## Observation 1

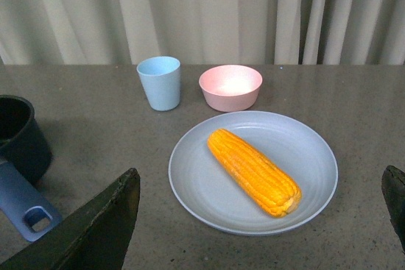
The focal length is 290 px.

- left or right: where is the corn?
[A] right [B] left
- A
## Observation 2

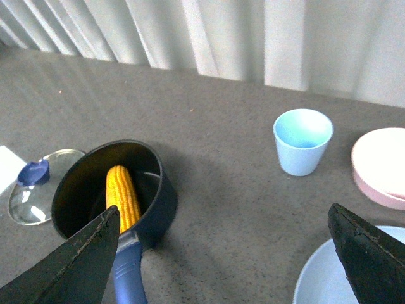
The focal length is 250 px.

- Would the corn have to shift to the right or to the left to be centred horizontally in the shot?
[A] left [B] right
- B
